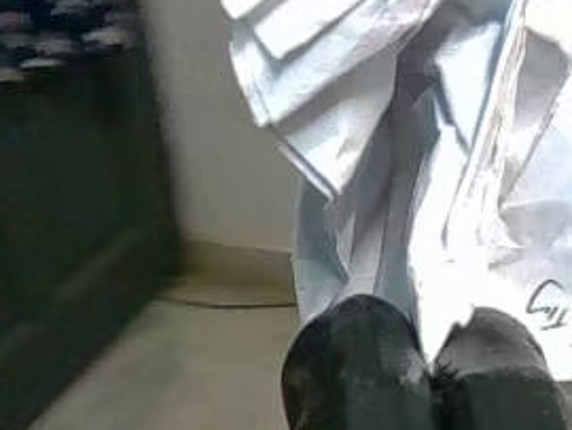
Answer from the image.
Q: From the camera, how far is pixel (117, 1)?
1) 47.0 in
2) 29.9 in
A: 1)
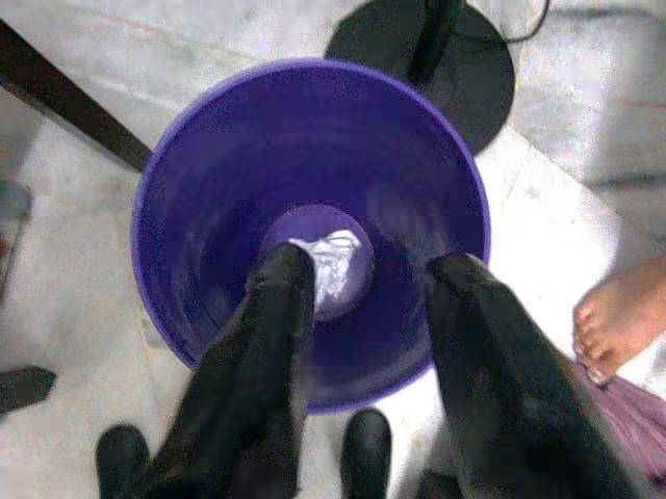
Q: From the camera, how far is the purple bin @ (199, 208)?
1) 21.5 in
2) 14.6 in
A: 2)
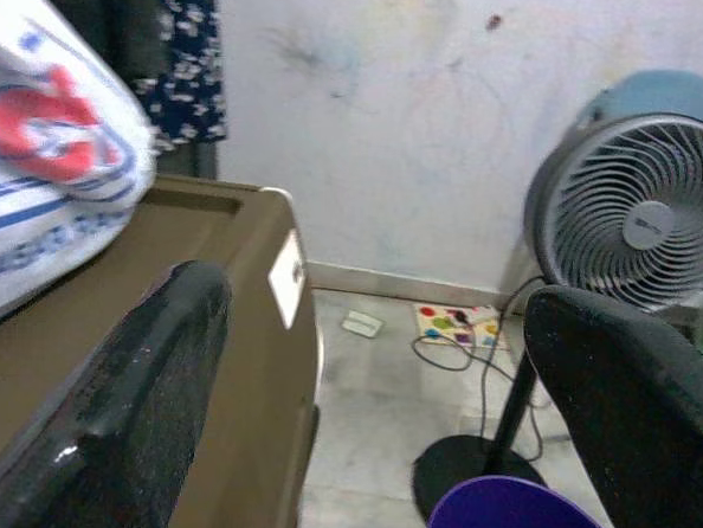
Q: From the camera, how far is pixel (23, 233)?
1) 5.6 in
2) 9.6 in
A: 2)
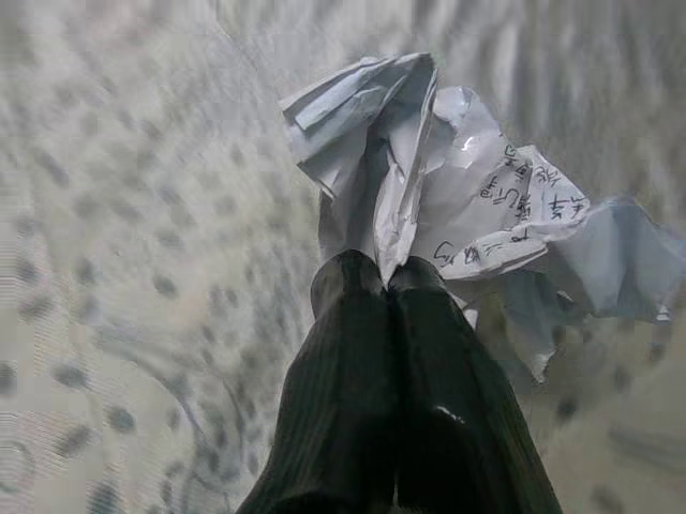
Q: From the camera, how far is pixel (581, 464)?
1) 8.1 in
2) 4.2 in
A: 2)
